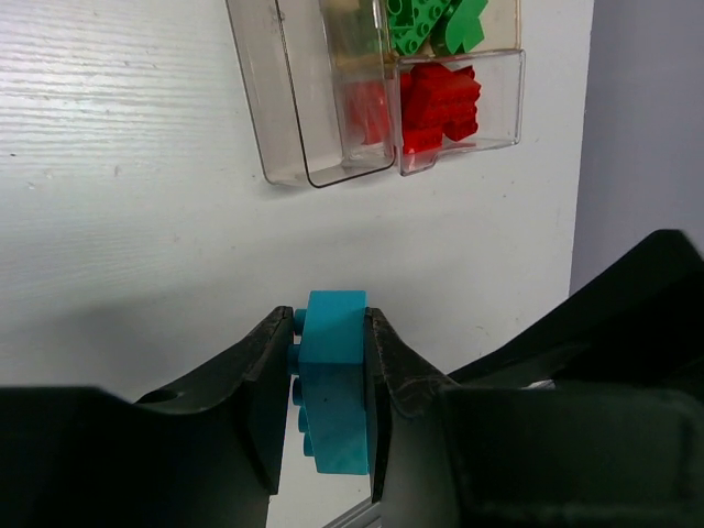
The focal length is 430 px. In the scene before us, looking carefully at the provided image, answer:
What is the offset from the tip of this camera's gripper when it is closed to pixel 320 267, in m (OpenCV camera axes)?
(-0.014, -0.017, 0.216)

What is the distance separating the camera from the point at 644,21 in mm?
578

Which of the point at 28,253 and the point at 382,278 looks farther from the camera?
the point at 382,278

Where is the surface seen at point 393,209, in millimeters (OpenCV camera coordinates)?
(46, -55, 405)

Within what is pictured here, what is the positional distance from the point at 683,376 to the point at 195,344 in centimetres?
27.8

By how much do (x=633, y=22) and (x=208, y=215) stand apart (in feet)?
2.11

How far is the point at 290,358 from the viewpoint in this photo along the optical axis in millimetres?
129

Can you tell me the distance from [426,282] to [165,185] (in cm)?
27.6

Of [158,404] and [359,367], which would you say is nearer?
[158,404]

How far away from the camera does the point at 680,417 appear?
0.03 m

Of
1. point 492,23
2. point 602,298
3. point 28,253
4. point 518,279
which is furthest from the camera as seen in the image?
point 518,279

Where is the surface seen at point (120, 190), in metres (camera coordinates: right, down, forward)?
(-0.136, -0.047, 0.261)

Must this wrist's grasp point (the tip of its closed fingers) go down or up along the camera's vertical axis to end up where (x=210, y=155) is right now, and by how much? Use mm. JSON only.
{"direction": "up", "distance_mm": 93}

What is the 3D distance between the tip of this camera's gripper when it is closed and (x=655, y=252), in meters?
0.12

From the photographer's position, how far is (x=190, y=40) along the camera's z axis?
271 millimetres

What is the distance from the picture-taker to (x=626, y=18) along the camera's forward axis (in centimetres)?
59.2

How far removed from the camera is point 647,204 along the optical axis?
2.011 ft

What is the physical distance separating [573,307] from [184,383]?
0.507ft

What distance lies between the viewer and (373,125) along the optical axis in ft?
1.06

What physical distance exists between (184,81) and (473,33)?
257mm

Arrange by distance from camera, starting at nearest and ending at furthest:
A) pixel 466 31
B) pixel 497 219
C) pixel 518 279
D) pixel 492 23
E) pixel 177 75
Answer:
pixel 177 75 < pixel 466 31 < pixel 492 23 < pixel 497 219 < pixel 518 279

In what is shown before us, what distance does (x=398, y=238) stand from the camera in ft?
1.37

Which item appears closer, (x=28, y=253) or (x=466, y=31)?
(x=28, y=253)

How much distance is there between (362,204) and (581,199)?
464 millimetres

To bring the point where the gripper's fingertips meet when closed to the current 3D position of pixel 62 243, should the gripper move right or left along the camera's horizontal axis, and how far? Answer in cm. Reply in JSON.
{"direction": "left", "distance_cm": 15.8}

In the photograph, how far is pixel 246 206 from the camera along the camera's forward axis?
0.32 m

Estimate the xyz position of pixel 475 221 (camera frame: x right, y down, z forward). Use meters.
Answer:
(0.149, -0.053, 0.489)
